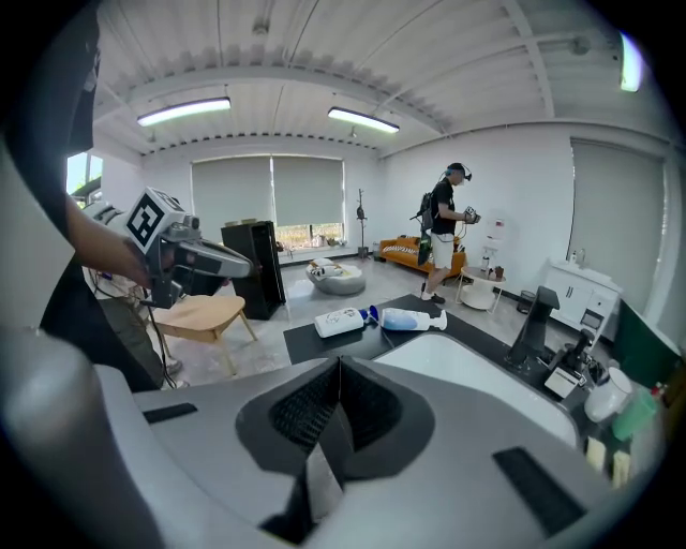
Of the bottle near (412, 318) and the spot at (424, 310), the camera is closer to the bottle near (412, 318).
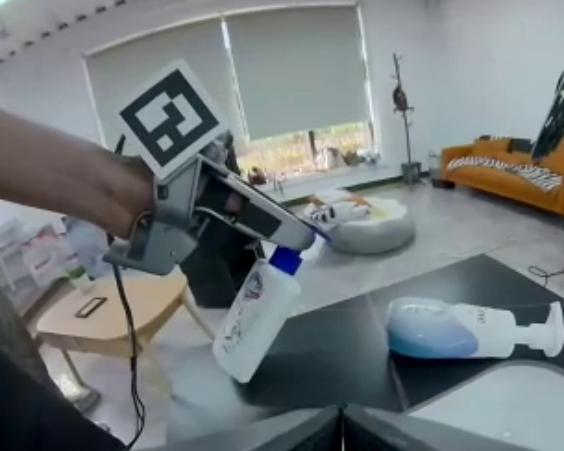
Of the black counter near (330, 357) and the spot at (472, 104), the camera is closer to the black counter near (330, 357).
